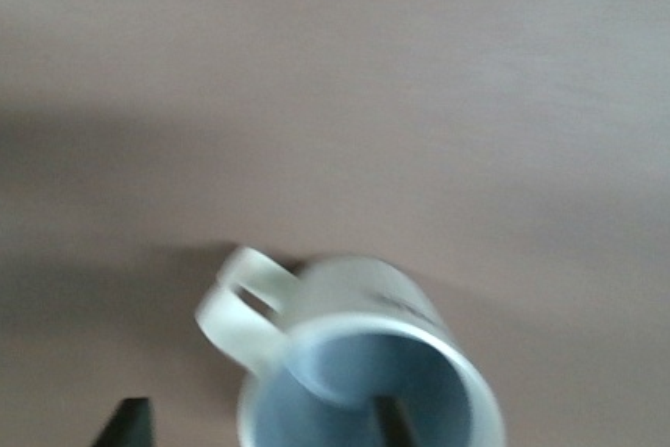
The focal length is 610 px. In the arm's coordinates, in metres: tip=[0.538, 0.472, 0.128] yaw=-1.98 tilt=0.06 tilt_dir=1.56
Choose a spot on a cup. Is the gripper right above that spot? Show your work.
Cup: pixel (320, 379)
Where the gripper would land: (274, 368)
Error right in the image: about 0.014 m
Error up in the image: about -0.034 m
Image right, in the arm's axes = (cos(yaw), sin(yaw)) = (cos(-1.98), sin(-1.98)) = (-0.398, -0.917)
Image up, in the arm's axes = (-sin(yaw), cos(yaw)) = (0.917, -0.398)
Move = error right * image right + error up * image up = 0.014 * (-0.398, -0.917) + (-0.034) * (0.917, -0.398) = (-0.037, 0.001) m
Target = tip + move = (0.538, 0.472) + (-0.037, 0.001) = (0.501, 0.473) m
Distance to move = sqrt((-0.037)^2 + 0.001^2) = 0.037 m
Lined up (within 0.02 m)? 0.037 >= 0.02, so no
